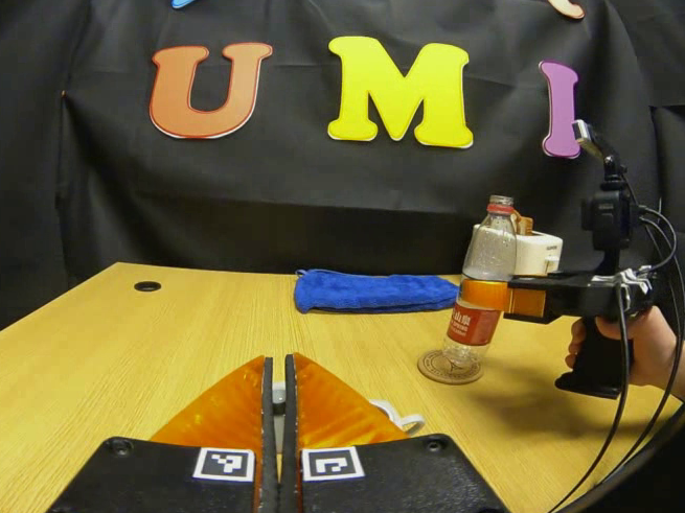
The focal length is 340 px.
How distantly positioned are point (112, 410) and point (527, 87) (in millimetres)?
1061

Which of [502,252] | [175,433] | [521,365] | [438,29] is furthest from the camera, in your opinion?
[438,29]

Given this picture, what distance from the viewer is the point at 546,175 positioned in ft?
2.411

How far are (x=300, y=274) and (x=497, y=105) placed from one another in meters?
0.664

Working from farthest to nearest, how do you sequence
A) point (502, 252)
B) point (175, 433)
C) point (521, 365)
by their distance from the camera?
point (521, 365), point (502, 252), point (175, 433)

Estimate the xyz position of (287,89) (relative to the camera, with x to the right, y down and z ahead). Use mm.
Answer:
(-113, -428, 661)

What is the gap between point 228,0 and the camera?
1.952 ft

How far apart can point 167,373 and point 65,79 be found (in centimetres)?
88.7

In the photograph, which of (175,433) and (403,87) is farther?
(403,87)

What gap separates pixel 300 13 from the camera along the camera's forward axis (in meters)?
0.621

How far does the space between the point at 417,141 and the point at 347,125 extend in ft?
0.539

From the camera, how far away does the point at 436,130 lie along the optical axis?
69.9 centimetres

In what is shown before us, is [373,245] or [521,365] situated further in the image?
[373,245]

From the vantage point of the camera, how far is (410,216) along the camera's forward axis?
73.5 cm

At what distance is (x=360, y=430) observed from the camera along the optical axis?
9.2 cm

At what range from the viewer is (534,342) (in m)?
0.463

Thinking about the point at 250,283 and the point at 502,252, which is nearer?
the point at 502,252

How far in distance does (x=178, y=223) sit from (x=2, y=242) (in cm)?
45.5

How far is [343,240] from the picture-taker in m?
0.739

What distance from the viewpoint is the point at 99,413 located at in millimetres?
216

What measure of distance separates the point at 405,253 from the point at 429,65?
0.516 m

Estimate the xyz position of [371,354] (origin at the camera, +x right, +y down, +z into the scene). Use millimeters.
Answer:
(42, 149, 430)

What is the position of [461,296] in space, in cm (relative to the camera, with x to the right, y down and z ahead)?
(13.4, 5.2, 35.7)
